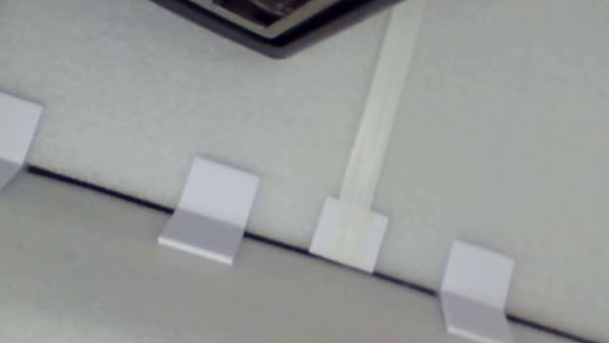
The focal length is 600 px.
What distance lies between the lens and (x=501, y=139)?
69.1cm

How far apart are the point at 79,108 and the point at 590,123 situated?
57.9cm

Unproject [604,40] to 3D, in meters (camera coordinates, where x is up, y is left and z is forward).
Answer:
(0.157, -0.361, 0.712)

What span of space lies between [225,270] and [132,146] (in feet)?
0.579

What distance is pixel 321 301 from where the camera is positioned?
618 mm

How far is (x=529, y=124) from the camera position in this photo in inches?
27.36

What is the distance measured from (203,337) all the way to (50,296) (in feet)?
0.441

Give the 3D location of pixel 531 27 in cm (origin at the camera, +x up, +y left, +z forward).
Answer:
(17.1, -27.0, 71.0)

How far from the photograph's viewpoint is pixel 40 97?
0.668 metres

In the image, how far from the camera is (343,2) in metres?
0.523

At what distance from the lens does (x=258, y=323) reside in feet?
1.888

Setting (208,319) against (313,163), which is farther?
(313,163)

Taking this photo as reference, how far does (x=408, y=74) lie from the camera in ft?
2.286

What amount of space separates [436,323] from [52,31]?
20.17 inches

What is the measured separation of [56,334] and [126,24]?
33.7 cm

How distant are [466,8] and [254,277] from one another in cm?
39.8

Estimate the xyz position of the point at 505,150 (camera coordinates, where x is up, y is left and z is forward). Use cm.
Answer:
(2.5, -23.3, 69.0)

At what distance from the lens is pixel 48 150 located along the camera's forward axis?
0.666 m

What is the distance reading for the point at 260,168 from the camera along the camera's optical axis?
68.7 centimetres

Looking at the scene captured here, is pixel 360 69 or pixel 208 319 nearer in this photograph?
pixel 208 319

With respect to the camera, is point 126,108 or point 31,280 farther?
point 126,108
